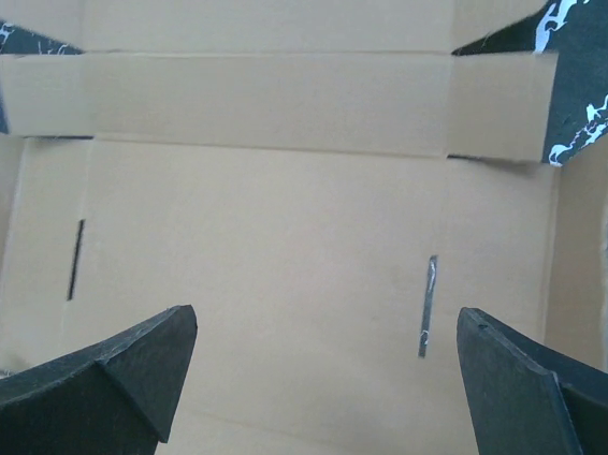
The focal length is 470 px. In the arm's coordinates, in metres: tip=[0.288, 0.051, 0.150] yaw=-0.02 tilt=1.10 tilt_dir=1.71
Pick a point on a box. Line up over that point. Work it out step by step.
Box: pixel (261, 199)
Spot straight below the gripper: (397, 335)
Offset right in the picture ≈ -0.090 m
Offset up in the picture ≈ 0.093 m
Picture right, in the arm's axes = (cos(yaw), sin(yaw)) = (cos(-0.02), sin(-0.02)) = (1.000, -0.020)
Picture up, in the arm's axes = (-sin(yaw), cos(yaw)) = (0.020, 1.000)
Move = offset right × picture right + offset up × picture up = -0.090 × (1.000, -0.020) + 0.093 × (0.020, 1.000) = (-0.088, 0.095) m
Goal = tip + move = (0.288, 0.051) + (-0.088, 0.095) = (0.200, 0.146) m
Distance to move = √((-0.088)² + 0.095²) = 0.129 m
Already lined up (within 0.02 m)? 0.129 ≥ 0.02, so no
